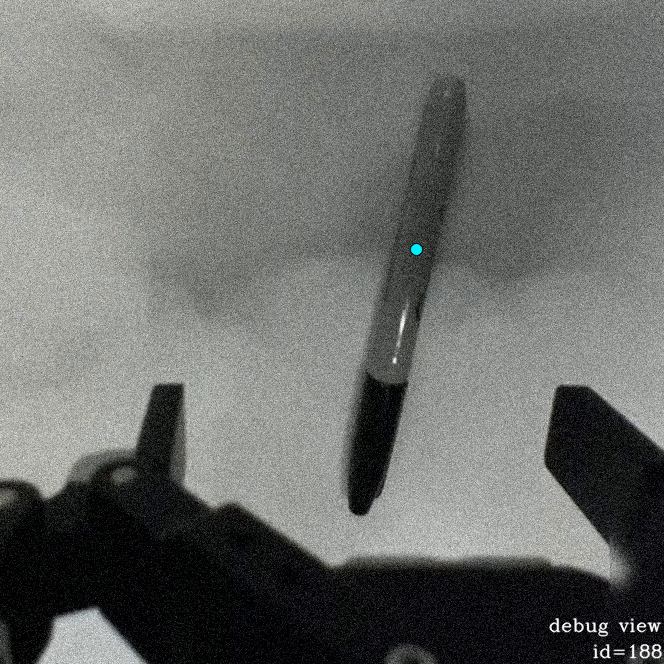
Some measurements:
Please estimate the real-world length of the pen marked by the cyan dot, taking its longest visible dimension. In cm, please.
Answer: 14.2 centimeters
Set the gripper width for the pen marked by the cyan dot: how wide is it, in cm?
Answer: 1.4 centimeters
